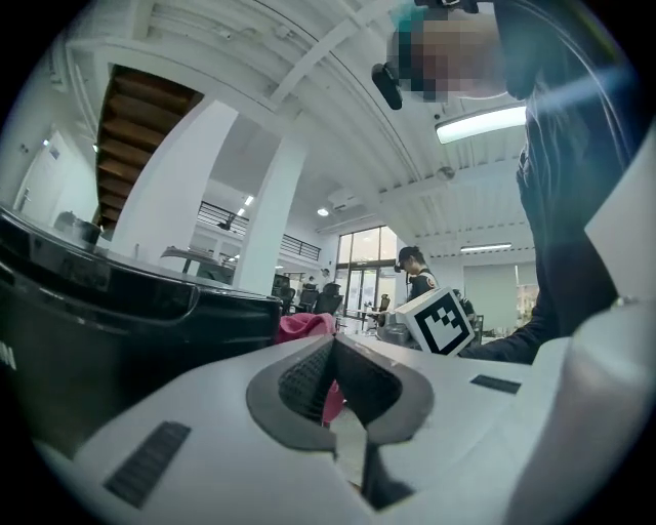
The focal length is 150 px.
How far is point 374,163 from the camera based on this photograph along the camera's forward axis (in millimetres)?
1821

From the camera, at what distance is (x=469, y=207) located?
213.2 cm

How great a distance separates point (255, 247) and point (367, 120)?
64.41 inches

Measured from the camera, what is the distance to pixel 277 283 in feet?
6.282

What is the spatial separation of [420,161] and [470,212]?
1639 millimetres

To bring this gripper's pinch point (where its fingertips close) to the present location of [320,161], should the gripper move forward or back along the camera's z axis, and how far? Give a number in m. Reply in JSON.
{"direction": "forward", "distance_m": 1.501}

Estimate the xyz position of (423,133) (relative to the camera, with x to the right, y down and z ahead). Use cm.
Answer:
(98.6, -133.5, 124.5)

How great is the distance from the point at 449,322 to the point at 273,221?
1092 mm

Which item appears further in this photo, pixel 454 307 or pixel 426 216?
pixel 426 216

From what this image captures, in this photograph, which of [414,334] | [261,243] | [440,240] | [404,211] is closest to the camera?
[414,334]

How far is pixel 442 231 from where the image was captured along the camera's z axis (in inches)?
121.88

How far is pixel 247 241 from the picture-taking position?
36.83 inches

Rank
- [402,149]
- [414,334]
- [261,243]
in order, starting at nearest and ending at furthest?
[414,334]
[261,243]
[402,149]

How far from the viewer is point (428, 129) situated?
1177mm

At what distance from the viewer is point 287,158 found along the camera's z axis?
3.732ft

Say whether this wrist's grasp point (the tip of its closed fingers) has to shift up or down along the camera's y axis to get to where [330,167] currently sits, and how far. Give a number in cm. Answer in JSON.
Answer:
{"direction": "up", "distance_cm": 113.4}

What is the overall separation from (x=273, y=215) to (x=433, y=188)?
2023 millimetres

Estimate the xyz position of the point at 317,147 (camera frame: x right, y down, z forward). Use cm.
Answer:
(-15.4, -119.1, 144.9)

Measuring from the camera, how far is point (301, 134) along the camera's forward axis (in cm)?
125.0

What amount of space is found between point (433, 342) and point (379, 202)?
2530 mm

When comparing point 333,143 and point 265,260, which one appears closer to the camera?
point 265,260

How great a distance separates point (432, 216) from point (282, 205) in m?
2.864

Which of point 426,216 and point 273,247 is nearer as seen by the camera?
point 273,247

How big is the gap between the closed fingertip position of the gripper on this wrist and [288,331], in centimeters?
6.8

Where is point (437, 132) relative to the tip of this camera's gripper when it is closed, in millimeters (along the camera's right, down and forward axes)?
(884, -1118, 831)

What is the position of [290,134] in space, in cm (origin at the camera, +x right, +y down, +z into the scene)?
(-37.1, -111.8, 116.0)

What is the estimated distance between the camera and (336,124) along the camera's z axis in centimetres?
136.6
